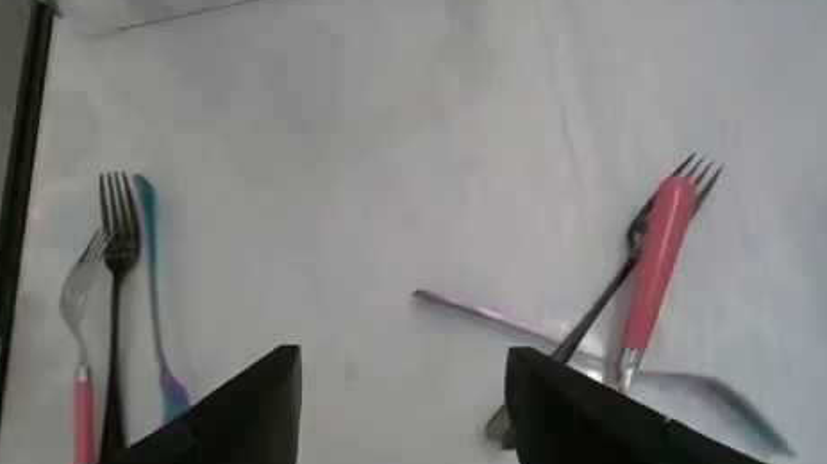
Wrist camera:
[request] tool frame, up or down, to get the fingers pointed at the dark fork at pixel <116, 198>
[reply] down
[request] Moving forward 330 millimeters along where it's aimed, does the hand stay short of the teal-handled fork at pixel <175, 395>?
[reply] no
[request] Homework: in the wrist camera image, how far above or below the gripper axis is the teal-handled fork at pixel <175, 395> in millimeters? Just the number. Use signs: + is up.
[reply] -141
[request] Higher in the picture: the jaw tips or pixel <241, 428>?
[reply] the jaw tips
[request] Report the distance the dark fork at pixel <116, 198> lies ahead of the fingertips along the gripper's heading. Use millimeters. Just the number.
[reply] 299
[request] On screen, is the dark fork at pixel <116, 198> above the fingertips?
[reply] yes
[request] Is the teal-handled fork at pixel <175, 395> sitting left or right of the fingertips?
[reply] left
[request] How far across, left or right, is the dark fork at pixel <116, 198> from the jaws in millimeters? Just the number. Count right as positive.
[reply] -175
